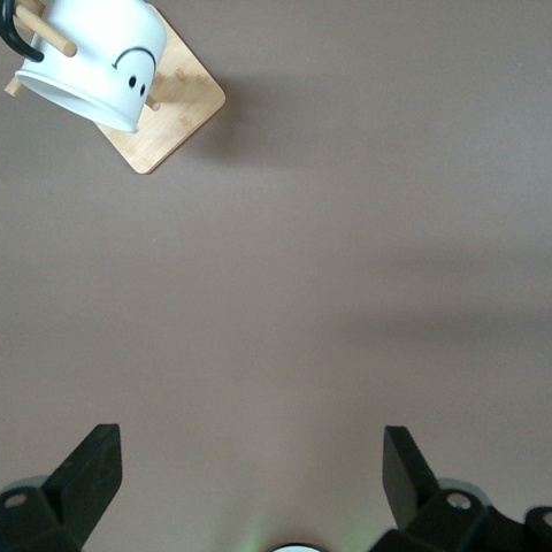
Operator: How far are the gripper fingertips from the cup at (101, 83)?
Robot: Around 28.8 centimetres to the cup at (101, 83).
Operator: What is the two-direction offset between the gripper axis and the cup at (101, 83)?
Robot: The gripper should go 12.1 centimetres to the left and 19.2 centimetres up.
